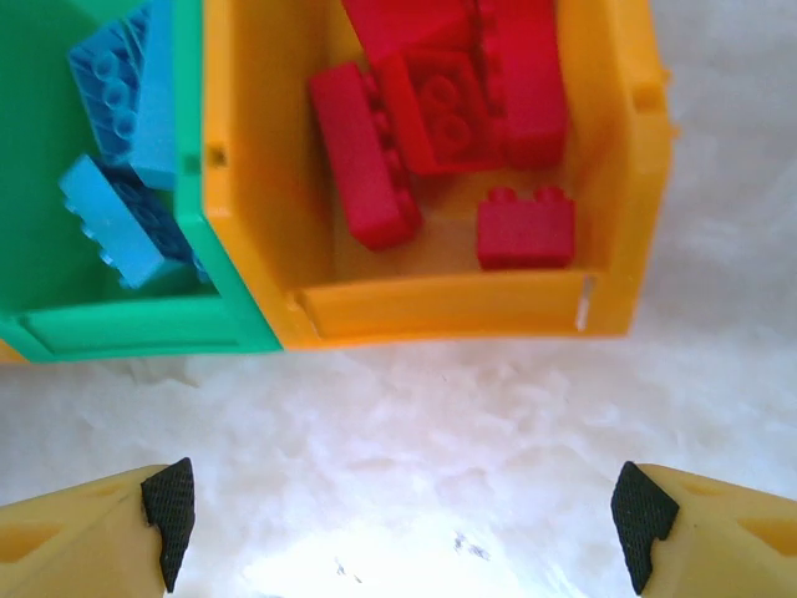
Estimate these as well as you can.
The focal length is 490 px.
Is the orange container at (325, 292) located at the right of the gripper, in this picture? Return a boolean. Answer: False
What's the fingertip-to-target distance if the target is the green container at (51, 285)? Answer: About 0.196 m from the green container at (51, 285).
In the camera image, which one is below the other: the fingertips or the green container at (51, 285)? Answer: In the camera image, the fingertips are below the green container at (51, 285).
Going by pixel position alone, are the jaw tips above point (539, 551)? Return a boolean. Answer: True.
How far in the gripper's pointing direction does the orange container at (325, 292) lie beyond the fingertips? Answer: 0.078 m forward.
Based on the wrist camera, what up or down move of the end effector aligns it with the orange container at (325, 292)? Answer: Nudge it 0.006 m up.
